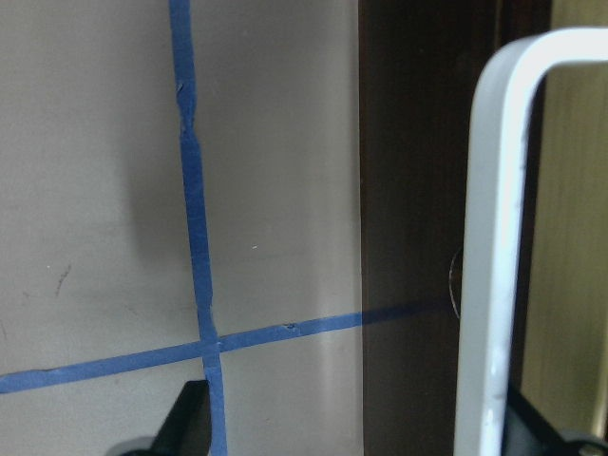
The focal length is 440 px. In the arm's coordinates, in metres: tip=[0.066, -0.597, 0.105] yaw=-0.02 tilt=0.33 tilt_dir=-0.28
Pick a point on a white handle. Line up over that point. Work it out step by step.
White handle: pixel (486, 267)
Going straight down, the gripper lands at: (270, 291)
Error right in the picture ~ 0.035 m
Error up in the picture ~ 0.051 m
Picture right, in the arm's axes = (cos(yaw), sin(yaw)) = (cos(-0.02), sin(-0.02)) = (1.000, -0.020)
Picture up, in the arm's axes = (-sin(yaw), cos(yaw)) = (0.020, 1.000)
Move = error right * picture right + error up * picture up = 0.035 * (1.000, -0.020) + 0.051 * (0.020, 1.000) = (0.036, 0.050) m
New position = tip + move = (0.066, -0.597) + (0.036, 0.050) = (0.102, -0.547) m
Distance to move = sqrt(0.036**2 + 0.050**2) = 0.062 m
Lined up before moving (within 0.02 m)? 0.062 >= 0.02, so no
